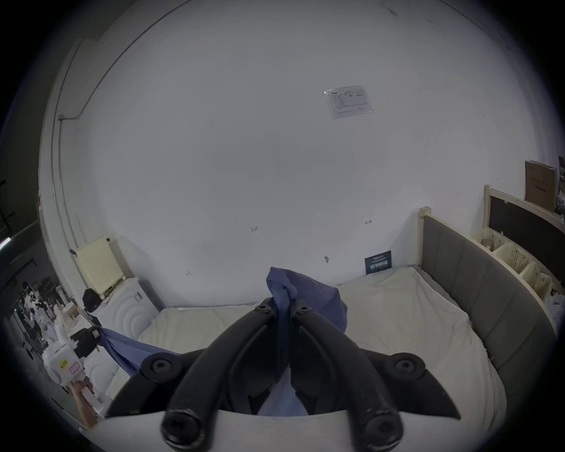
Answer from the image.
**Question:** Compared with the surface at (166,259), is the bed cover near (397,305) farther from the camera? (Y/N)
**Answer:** N.

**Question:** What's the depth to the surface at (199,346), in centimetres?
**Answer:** The camera sees the surface at (199,346) at a depth of 69.4 cm.

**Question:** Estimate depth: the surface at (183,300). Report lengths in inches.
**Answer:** The camera is separated from the surface at (183,300) by 47.7 in.

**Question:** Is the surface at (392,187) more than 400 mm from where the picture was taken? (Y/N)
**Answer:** Y.

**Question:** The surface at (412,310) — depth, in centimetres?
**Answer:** The distance between the lens and the surface at (412,310) is 52.8 cm.

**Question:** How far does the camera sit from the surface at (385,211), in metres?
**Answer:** From the viewpoint of this photo, the surface at (385,211) is 0.797 m away.

